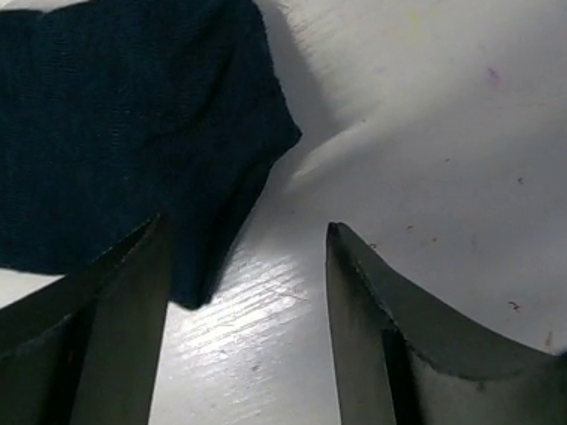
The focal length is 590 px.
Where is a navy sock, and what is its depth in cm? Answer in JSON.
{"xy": [20, 123], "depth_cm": 18.0}
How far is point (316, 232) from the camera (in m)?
0.175
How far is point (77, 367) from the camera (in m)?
0.079
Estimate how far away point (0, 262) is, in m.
0.190
